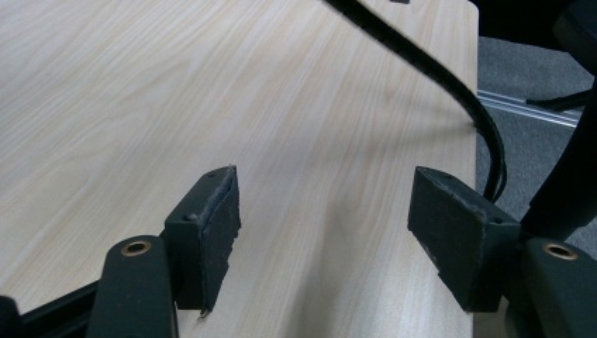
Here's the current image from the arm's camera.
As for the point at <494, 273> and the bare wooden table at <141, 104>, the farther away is the bare wooden table at <141, 104>.
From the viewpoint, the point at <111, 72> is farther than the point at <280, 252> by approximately 8.5 centimeters.
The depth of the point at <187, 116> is 22.2 centimeters.
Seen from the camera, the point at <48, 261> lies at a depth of 16.0 centimeters.
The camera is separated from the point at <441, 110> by 23.0 centimeters.
